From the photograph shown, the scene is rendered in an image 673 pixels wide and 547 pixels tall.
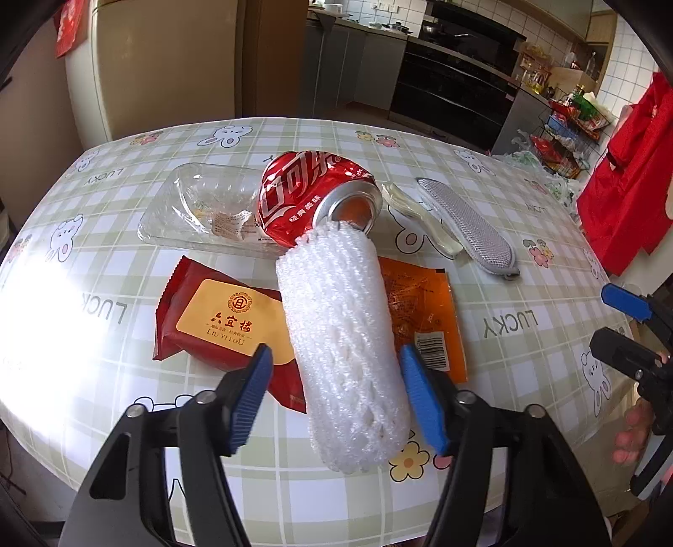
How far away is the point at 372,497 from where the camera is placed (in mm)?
123

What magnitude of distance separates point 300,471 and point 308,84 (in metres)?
1.564

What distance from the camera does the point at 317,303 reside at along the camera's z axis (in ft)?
0.398

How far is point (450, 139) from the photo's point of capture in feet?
5.750

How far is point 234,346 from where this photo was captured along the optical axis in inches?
5.47

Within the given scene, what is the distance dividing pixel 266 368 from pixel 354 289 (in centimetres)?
5.3

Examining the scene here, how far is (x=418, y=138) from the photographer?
45.6 cm

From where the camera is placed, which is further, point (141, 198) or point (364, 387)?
point (141, 198)

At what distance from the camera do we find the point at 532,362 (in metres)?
0.194

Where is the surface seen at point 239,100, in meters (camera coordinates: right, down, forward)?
(-0.347, -0.650, 0.728)

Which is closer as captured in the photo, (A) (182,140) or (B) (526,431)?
(B) (526,431)

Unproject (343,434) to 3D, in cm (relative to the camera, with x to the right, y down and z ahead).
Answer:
(0.4, 6.4, 9.4)

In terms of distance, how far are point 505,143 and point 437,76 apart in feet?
2.421

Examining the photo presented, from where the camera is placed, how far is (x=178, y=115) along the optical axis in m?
0.534

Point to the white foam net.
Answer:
(340, 336)

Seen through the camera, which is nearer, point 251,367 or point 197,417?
point 197,417

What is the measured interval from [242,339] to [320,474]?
101mm

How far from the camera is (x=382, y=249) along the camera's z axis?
0.816ft
